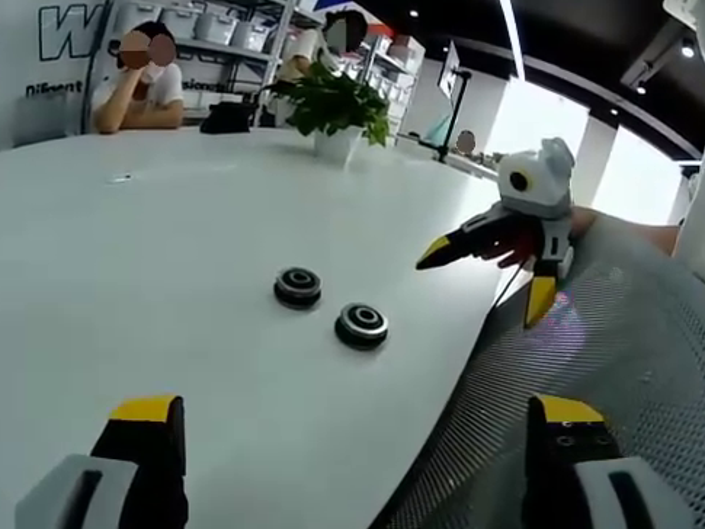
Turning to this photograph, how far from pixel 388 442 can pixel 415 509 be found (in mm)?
50

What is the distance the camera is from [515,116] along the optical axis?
4.578 metres

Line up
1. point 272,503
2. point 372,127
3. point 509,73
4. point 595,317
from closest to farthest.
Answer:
1. point 272,503
2. point 595,317
3. point 372,127
4. point 509,73

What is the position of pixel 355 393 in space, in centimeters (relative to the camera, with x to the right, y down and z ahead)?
(0.1, 9.3, 20.9)

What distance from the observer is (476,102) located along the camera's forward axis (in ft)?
16.059

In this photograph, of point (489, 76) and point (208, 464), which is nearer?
point (208, 464)

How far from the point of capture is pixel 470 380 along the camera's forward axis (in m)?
0.266

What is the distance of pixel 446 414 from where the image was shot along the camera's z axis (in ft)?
0.736

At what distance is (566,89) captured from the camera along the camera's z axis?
151.74 inches

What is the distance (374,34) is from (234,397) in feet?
13.869

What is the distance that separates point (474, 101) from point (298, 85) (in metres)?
5.381

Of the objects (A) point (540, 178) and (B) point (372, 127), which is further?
(B) point (372, 127)

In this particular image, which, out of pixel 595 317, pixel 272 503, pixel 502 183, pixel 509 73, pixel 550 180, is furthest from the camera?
pixel 509 73

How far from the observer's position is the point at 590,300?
0.218m

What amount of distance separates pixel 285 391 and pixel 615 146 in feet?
20.433

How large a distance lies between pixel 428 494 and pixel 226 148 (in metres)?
0.896

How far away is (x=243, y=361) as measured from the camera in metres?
0.207

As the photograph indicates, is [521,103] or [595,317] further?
[521,103]

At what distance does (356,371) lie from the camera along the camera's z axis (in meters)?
0.228

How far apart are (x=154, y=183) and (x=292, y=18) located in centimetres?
296.3

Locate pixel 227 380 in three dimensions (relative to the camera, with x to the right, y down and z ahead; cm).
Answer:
(-8.7, 7.9, 18.9)

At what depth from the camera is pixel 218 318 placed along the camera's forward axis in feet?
0.775

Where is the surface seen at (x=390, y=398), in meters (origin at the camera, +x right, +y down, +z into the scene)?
(0.027, 0.099, 0.211)
